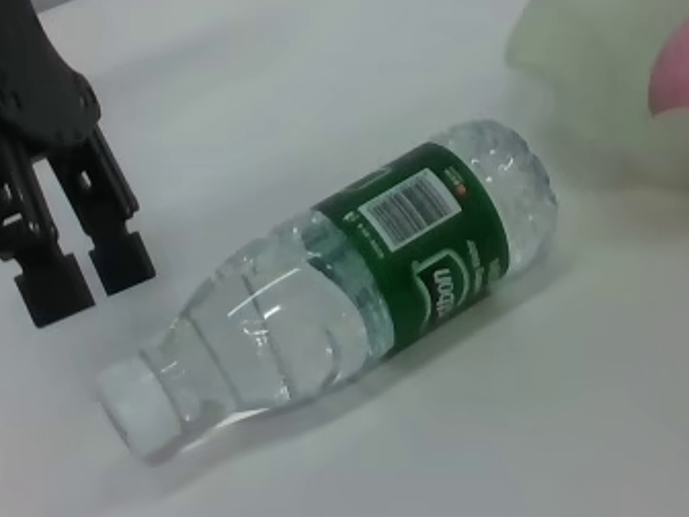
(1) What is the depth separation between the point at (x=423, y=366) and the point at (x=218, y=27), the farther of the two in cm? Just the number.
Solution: 29.7
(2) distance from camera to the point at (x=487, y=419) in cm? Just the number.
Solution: 42.5
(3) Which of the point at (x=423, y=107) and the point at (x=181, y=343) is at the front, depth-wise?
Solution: point at (x=181, y=343)
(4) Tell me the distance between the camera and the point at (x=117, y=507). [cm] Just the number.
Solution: 43.6
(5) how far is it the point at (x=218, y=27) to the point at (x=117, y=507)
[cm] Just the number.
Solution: 38.9
